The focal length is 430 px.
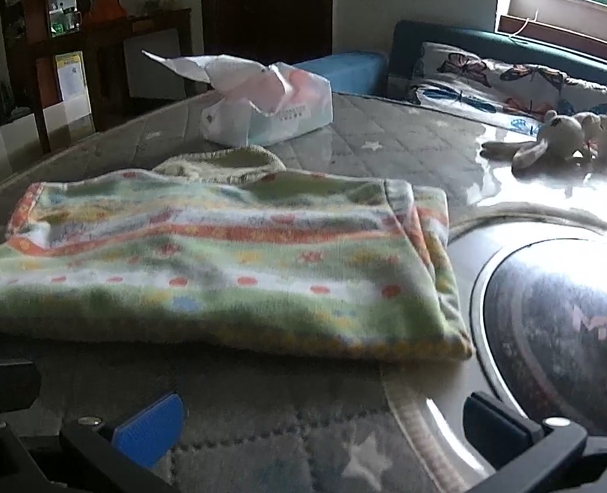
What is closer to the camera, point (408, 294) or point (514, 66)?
point (408, 294)

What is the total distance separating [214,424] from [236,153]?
250 mm

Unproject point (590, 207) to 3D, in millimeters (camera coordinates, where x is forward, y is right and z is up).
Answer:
(329, 257, 42)

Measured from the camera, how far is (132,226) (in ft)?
0.850

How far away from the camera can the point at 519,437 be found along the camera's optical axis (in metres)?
0.088

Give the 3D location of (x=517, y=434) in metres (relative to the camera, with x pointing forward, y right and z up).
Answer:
(0.089, 0.052, -0.045)

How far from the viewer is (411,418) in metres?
0.164

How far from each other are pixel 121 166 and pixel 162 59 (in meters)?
0.114

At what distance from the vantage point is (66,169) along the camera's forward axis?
416mm

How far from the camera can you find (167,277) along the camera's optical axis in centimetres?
21.1

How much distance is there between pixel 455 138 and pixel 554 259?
0.749ft

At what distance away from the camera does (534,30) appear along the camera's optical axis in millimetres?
1571

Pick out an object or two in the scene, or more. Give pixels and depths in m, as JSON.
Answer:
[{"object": "plush toy", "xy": [556, 139], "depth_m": 0.405}, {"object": "tissue pack", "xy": [264, 110], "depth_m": 0.404}]

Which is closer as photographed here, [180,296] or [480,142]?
[180,296]

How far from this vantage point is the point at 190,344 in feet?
0.670

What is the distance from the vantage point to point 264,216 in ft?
0.839

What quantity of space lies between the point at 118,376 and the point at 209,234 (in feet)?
0.313

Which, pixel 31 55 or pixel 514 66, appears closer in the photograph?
pixel 514 66
